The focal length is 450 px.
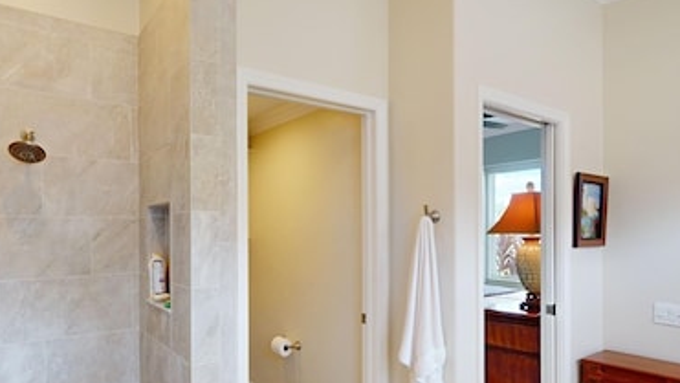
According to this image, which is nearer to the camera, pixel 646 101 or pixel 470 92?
pixel 470 92

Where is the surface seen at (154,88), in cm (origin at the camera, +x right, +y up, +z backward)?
(-91, 49, -214)

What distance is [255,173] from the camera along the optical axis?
3.73m

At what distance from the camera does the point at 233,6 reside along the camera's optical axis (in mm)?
1951

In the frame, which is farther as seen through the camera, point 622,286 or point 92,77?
point 622,286

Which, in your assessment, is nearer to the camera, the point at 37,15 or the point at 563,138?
the point at 37,15

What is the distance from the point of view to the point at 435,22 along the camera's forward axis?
231cm

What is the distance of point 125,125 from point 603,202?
293cm

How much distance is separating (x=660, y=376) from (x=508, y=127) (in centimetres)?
278

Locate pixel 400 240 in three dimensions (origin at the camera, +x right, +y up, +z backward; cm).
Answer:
(30, -27, -239)

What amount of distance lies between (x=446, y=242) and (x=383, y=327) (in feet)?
1.92

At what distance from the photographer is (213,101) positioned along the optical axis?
6.02 ft

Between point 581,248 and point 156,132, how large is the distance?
8.50 feet

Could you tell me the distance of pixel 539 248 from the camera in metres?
3.12

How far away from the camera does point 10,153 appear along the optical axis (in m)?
1.87

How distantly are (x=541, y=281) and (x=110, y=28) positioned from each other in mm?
2878

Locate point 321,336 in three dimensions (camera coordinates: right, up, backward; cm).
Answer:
(-14, -98, -293)

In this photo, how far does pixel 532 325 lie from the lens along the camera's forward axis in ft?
9.94

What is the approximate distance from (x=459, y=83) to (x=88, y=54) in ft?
6.01

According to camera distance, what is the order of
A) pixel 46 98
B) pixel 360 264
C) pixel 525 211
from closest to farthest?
1. pixel 46 98
2. pixel 360 264
3. pixel 525 211

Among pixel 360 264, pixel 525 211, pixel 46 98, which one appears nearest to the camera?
pixel 46 98

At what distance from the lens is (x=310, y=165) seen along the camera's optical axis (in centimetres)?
309

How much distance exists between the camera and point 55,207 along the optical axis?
205 centimetres
